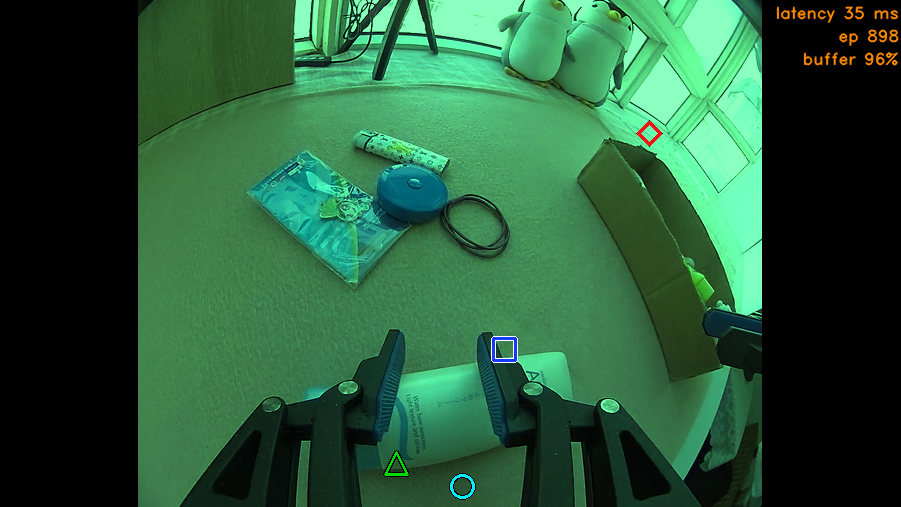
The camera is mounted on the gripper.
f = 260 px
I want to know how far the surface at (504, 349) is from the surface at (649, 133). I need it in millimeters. 969 millimetres
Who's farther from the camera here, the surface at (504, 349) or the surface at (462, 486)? The surface at (504, 349)
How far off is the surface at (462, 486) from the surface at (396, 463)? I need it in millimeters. 50 millimetres
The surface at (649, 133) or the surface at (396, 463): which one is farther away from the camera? The surface at (649, 133)
